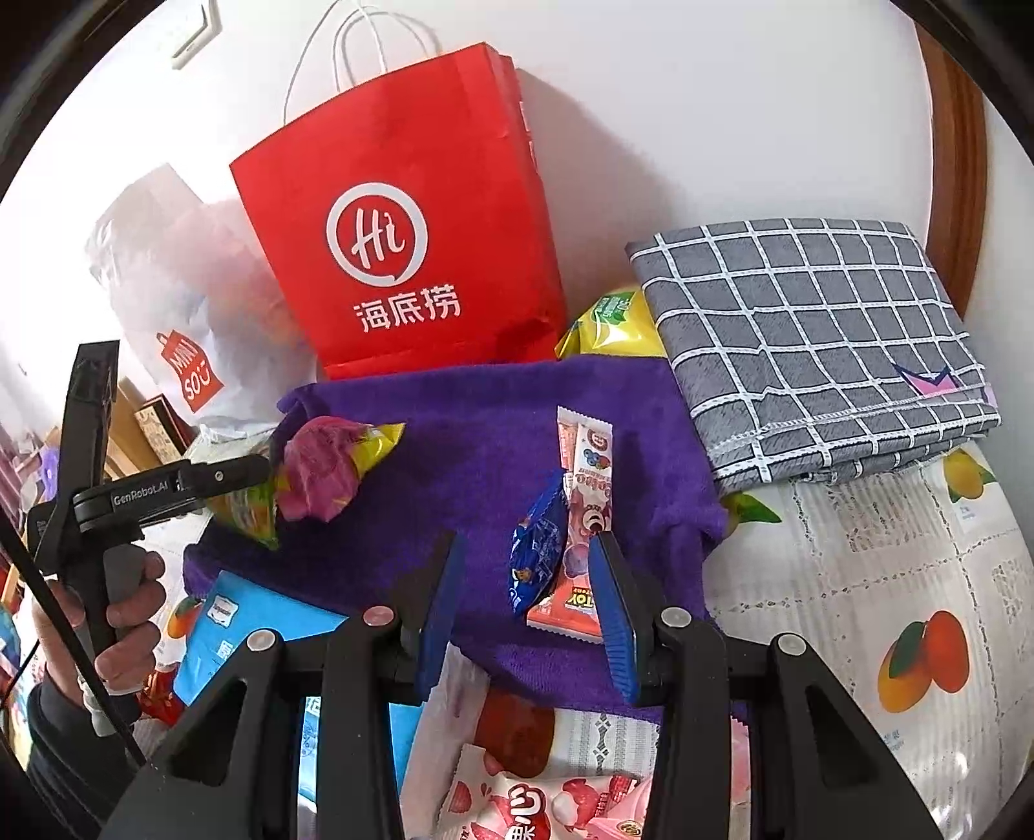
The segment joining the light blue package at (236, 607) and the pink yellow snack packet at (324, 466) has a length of 10.6 centimetres.
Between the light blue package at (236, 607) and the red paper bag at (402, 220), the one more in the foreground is the light blue package.
